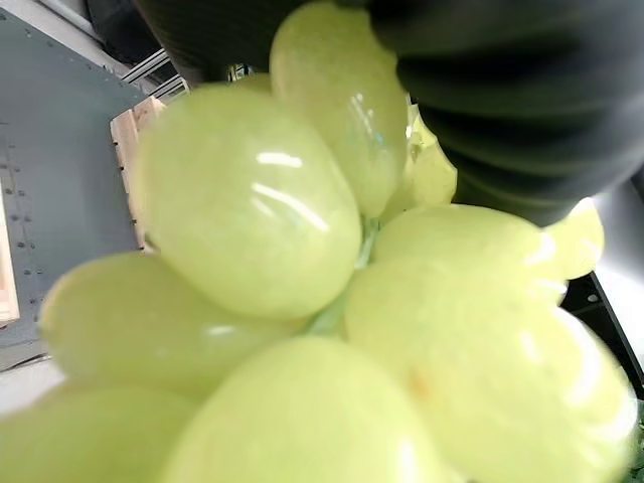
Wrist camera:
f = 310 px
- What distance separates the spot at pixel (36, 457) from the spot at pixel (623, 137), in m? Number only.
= 0.128
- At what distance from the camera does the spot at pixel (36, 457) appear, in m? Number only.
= 0.065
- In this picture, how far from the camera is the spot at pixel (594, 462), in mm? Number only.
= 60
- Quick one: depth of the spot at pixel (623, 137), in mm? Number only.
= 54
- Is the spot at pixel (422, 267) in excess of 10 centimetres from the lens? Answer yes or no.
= no
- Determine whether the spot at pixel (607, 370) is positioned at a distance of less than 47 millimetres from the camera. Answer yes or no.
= no
